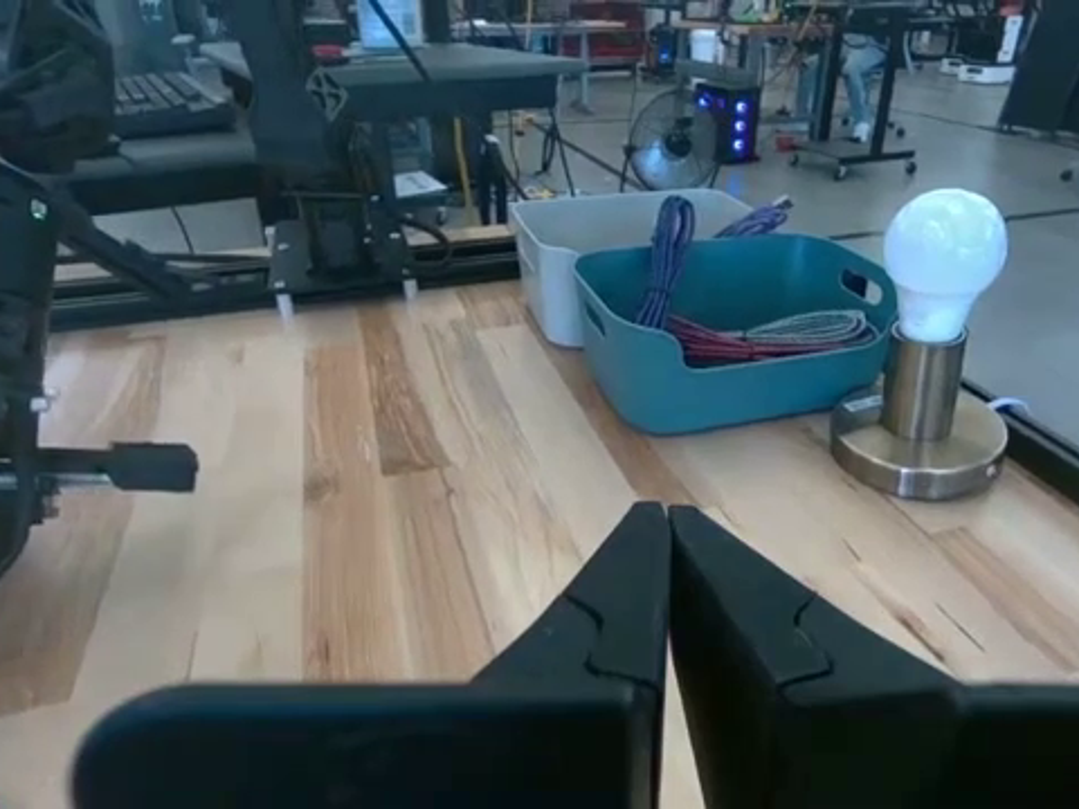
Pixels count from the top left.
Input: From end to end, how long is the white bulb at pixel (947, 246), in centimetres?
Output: 7.7 centimetres
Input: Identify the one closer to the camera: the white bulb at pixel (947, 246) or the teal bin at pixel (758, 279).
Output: the white bulb
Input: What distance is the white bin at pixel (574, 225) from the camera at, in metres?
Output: 0.642 metres
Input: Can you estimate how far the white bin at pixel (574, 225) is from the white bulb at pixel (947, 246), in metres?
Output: 0.355 metres
